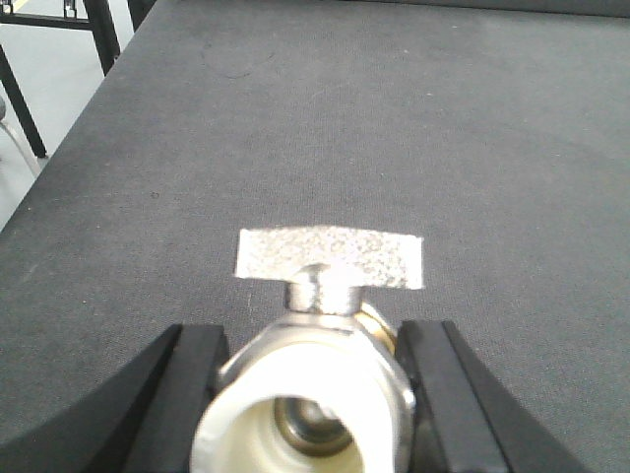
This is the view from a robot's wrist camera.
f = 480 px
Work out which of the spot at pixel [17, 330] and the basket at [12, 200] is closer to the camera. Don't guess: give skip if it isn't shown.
skip

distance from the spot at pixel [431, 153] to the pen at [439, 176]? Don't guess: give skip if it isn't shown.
skip

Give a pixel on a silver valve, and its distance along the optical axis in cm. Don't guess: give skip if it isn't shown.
[306, 395], 8.8 cm

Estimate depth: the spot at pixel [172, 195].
roughly 49.5 cm

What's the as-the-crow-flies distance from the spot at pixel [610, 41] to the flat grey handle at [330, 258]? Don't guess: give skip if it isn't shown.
roughly 85.1 cm

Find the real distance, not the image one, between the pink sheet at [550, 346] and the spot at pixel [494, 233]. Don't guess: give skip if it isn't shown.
skip

